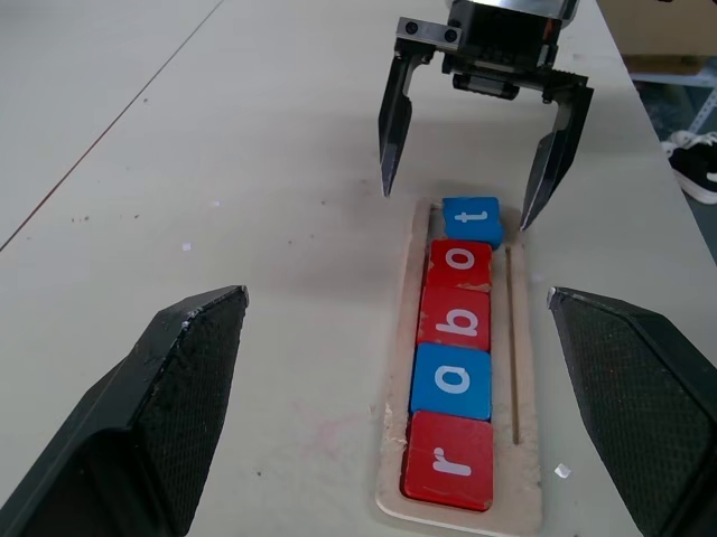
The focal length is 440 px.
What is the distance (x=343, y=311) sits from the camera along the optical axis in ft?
0.677

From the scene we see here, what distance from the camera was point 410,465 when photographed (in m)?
0.157

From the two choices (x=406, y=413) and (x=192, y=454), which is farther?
(x=406, y=413)

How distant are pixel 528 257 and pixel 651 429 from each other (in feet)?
0.578

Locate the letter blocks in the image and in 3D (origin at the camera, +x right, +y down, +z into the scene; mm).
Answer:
[454, 368], at (40, 40, 182)

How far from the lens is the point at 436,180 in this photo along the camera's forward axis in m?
0.268

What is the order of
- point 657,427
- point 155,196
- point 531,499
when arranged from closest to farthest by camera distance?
1. point 657,427
2. point 531,499
3. point 155,196

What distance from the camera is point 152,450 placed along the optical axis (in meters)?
0.060

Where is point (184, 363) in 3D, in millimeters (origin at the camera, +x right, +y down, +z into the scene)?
(-27, 14, 69)

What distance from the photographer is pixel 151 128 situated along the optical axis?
0.299 m

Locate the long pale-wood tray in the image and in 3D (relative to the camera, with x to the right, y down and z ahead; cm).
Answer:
[528, 449], at (6.5, 6.7, 16.6)

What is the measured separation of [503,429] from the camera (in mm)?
170

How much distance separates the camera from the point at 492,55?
0.650ft

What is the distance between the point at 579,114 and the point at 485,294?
96mm

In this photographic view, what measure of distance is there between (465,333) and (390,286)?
44 mm

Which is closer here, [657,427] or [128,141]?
[657,427]

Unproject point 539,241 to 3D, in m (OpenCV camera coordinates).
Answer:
(0.100, -0.017, 0.241)

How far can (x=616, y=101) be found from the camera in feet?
1.106
